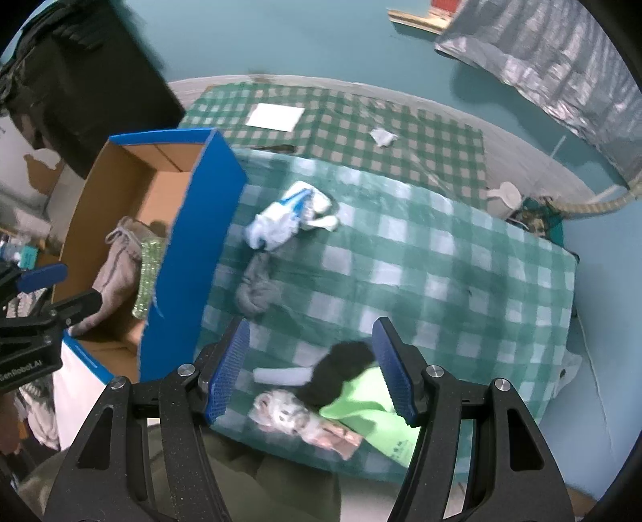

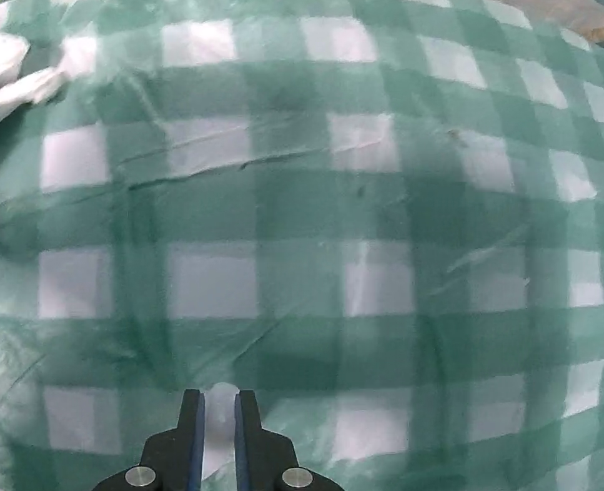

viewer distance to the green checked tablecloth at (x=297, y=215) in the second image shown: 147 mm.
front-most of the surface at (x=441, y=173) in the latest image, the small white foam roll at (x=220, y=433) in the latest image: The small white foam roll at (x=220, y=433) in the latest image.
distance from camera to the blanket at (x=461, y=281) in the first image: 274 mm.
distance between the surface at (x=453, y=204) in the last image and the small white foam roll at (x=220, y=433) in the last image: 132 mm.
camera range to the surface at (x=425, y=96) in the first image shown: 652 mm.
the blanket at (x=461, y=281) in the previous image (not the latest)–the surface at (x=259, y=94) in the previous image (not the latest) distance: 943 mm.
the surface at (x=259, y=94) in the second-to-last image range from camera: 800 mm.
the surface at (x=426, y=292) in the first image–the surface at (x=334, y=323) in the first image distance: 118 mm.
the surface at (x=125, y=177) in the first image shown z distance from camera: 318 mm.
